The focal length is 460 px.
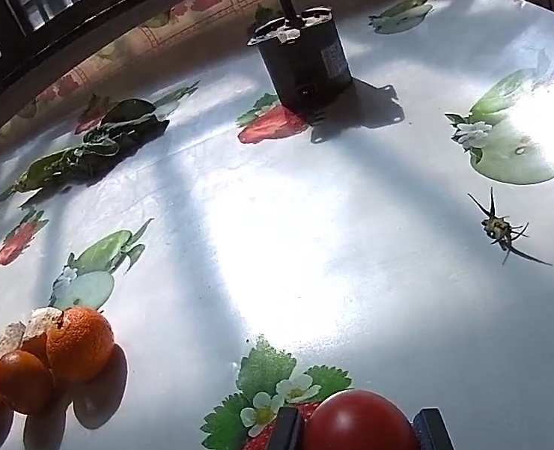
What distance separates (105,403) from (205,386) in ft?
0.181

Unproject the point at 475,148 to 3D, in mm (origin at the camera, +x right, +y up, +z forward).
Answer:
(97, 41, 213)

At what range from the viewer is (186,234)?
0.843ft

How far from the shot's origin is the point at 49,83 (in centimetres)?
120.7

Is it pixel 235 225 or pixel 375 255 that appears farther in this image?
pixel 235 225

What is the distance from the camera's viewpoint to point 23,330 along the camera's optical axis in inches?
9.16

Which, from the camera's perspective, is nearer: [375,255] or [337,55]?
[375,255]

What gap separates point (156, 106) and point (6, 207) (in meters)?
0.221

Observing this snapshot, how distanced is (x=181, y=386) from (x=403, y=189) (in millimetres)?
133

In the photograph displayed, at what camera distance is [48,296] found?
0.277 metres

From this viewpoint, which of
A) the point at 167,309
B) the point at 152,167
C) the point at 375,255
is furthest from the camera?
the point at 152,167

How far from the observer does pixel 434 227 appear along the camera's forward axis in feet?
0.605

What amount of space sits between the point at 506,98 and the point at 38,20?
4.900 feet

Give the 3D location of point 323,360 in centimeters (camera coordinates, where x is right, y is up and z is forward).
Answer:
(1.6, -4.8, 15.6)

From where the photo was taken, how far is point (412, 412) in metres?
0.127

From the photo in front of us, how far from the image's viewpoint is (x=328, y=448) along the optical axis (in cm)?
9.9

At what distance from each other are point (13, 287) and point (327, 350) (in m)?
0.274

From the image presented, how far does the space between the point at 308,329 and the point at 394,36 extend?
0.306 metres

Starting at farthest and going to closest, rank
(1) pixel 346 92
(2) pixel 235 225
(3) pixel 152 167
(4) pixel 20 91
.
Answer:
(4) pixel 20 91
(3) pixel 152 167
(1) pixel 346 92
(2) pixel 235 225

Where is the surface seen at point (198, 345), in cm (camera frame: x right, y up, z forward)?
(-3.4, -5.0, 18.8)

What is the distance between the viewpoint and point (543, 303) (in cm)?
13.5

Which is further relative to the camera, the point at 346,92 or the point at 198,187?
the point at 346,92

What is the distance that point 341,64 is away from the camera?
31.8 centimetres
